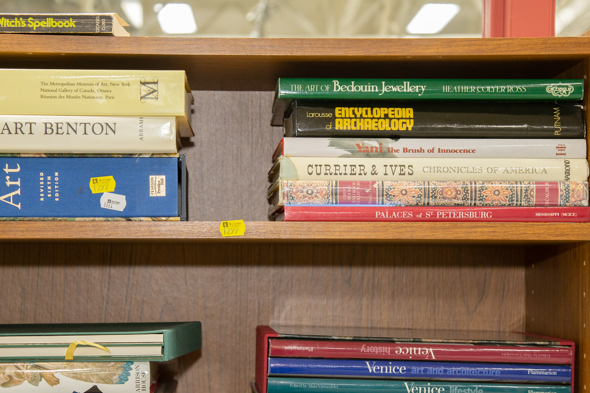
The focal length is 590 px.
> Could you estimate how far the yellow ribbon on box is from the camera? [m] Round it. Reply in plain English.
About 0.55 metres from the camera.
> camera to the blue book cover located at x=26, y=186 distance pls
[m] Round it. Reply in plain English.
Somewhere near 0.57 metres.
